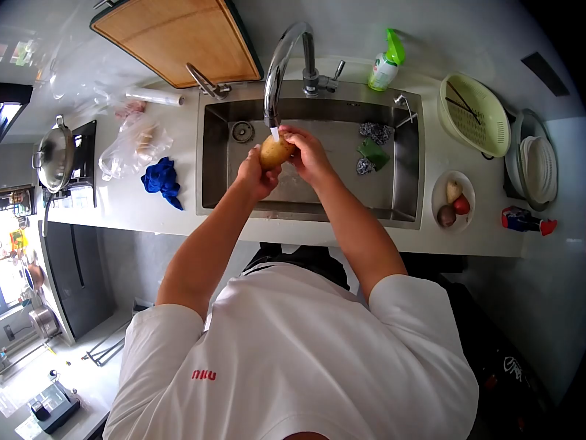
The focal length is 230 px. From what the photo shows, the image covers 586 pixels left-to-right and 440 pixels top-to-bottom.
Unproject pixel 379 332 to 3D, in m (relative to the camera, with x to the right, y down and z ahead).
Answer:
(0.107, 0.130, 0.229)

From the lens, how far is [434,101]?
564 mm

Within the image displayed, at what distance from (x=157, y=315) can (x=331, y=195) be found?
38.3 cm

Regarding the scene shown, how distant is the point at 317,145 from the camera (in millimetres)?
476

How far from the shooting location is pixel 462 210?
568 millimetres

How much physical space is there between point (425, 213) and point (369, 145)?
1.109 feet

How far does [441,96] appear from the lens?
0.47 m

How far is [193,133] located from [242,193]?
1.259ft

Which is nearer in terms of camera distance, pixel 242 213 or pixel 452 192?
pixel 242 213

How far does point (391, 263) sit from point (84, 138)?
4.039 feet

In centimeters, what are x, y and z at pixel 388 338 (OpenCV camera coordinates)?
(11.4, 13.3, 21.7)

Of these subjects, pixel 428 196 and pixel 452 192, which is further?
pixel 428 196

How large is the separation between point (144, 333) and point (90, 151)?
0.99m

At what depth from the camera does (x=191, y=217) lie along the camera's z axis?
695mm

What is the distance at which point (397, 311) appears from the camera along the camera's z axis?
25.9 cm

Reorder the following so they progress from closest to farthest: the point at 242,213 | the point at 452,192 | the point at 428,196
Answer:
the point at 242,213 < the point at 452,192 < the point at 428,196

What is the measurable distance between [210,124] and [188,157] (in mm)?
246

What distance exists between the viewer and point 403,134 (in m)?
0.75

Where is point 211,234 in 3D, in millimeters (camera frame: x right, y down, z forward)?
(-147, 26, 386)

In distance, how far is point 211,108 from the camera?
28.55 inches

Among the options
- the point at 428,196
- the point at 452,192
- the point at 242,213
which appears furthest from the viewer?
the point at 428,196

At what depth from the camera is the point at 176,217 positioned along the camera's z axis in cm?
71.0
